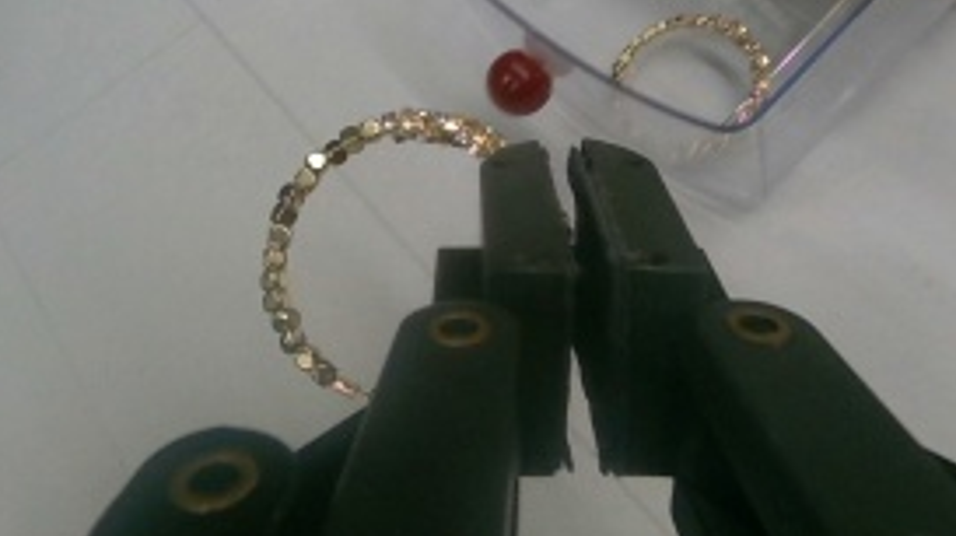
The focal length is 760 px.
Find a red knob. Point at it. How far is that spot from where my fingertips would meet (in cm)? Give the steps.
Where the fingertips would meet: pixel (552, 208), depth: about 11.2 cm
Red knob: pixel (513, 75), depth: about 19.2 cm
Forward = object depth - fingertip depth = 19.2 - 11.2 = 8.0 cm
Right of the fingertips: about -0.4 cm
Down from the fingertips: about -2.9 cm
Total distance = sqrt(forward^2 + right^2 + down^2) = sqrt(8.0^2 + (-0.4)^2 + (-2.9)^2) = 8.5 cm
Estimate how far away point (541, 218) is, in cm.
8.8
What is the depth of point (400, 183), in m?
0.222
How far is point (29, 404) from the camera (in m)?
0.208
